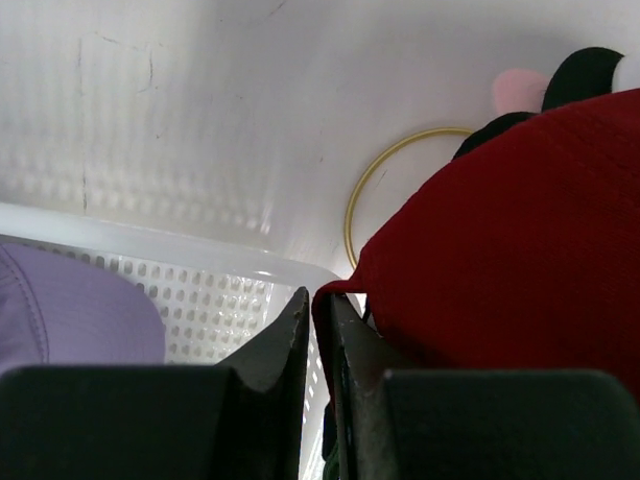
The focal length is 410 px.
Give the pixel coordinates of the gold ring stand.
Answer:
(386, 165)

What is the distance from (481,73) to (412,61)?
4.8 centimetres

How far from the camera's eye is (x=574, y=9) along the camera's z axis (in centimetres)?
26.2

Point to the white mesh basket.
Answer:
(215, 295)

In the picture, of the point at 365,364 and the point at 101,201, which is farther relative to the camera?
the point at 101,201

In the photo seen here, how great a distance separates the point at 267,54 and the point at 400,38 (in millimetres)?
85

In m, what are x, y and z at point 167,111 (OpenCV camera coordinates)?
(-0.097, -0.082, 0.260)

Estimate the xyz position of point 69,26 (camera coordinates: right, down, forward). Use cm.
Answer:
(-14.6, -12.4, 23.8)

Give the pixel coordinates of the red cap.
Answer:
[506,233]

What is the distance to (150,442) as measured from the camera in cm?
3.1

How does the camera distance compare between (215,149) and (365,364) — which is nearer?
(365,364)

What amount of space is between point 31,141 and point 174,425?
0.963 ft

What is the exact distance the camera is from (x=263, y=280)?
0.198 meters

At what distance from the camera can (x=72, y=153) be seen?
0.863 feet

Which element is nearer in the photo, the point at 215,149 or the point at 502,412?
the point at 502,412

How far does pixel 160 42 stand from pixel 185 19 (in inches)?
0.80

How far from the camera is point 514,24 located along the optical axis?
26.2 cm

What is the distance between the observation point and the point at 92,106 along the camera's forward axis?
0.255 meters

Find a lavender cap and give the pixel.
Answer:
(58,306)

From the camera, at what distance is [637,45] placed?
0.896 feet

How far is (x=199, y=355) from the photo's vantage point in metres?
0.324
